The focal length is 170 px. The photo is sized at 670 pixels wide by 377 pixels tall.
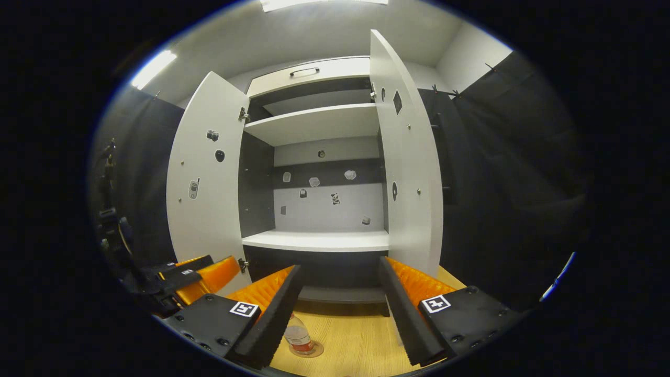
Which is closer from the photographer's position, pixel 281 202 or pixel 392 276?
pixel 392 276

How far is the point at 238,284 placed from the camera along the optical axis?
418 millimetres

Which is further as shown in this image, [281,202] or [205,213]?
[281,202]

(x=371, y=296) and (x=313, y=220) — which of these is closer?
(x=371, y=296)

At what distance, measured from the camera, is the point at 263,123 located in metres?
0.478

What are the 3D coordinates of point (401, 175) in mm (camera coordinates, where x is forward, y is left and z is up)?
(294, -121, 37)

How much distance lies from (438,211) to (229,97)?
2.103 ft

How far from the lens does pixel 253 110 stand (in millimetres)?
527

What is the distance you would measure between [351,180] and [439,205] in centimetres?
57.2

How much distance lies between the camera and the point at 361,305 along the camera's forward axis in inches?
23.35

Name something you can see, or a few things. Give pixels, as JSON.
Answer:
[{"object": "bottle", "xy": [299, 337]}]

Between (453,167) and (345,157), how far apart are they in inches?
24.98

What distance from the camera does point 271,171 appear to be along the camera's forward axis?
0.733 m

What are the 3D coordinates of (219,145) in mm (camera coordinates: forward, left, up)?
(381, 339, 154)

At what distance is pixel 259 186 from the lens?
0.630 meters

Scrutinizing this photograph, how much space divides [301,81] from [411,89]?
0.441 m

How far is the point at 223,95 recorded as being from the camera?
0.350 m

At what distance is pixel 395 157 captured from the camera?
0.321 metres
